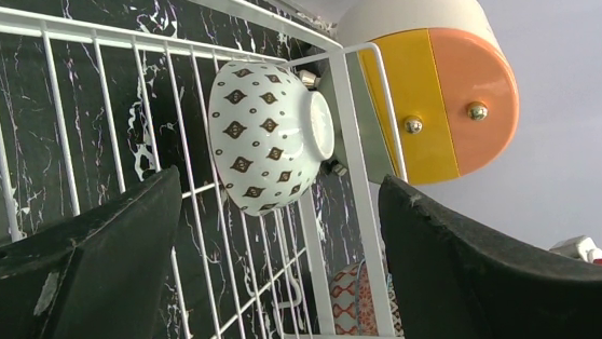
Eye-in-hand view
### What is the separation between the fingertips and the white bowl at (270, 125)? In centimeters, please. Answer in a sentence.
The gap is 12 cm.

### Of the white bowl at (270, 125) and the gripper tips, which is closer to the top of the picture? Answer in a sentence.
The white bowl at (270, 125) is closer to the top edge than the gripper tips.

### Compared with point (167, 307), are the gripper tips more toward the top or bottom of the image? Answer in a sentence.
The gripper tips are closer to the top edge than point (167, 307).

